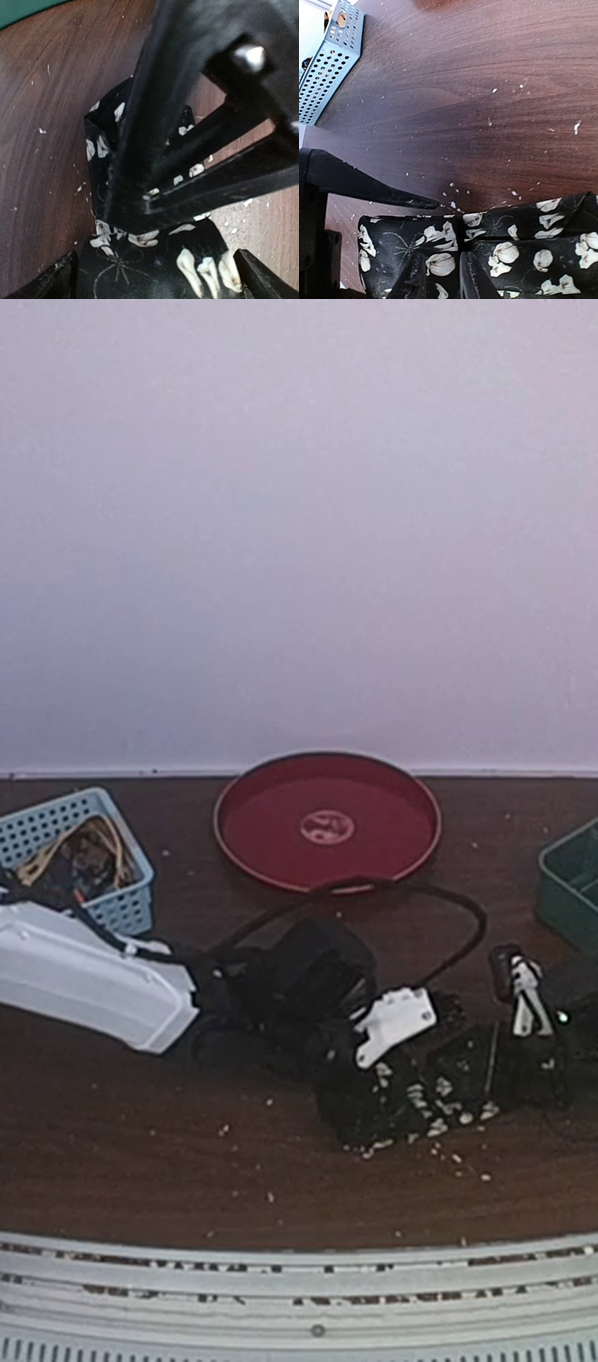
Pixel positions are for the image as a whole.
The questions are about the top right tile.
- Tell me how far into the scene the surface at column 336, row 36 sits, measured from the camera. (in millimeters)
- Around 306 mm.
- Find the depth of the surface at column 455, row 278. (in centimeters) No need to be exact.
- Roughly 12 cm from the viewpoint.
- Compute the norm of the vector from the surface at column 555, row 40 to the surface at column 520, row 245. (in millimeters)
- approx 139 mm
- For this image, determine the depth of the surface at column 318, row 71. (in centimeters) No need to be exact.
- 34 cm or so.
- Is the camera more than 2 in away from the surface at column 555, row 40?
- yes
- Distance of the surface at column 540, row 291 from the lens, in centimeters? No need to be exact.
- Depth: 10 cm.
